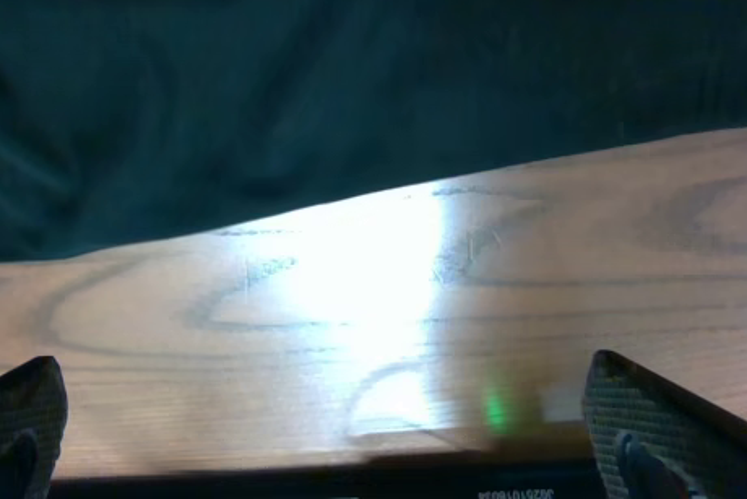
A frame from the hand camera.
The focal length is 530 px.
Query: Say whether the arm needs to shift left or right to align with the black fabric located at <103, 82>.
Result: It's left for the black fabric located at <103, 82>.
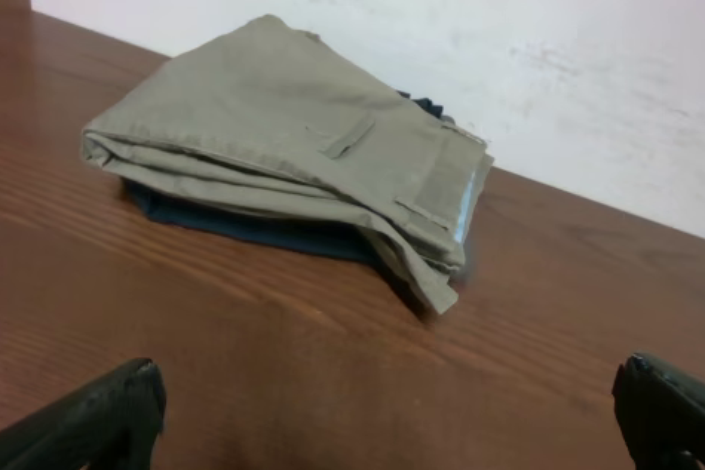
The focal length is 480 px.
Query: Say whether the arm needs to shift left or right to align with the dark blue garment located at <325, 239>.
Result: It's left for the dark blue garment located at <325, 239>.
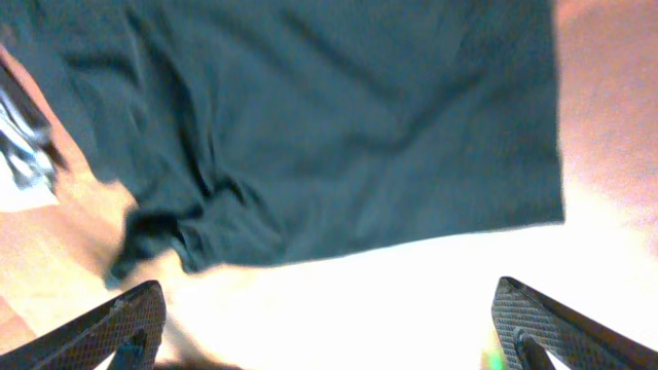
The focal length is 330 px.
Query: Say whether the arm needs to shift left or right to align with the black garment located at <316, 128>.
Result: It's left for the black garment located at <316, 128>.
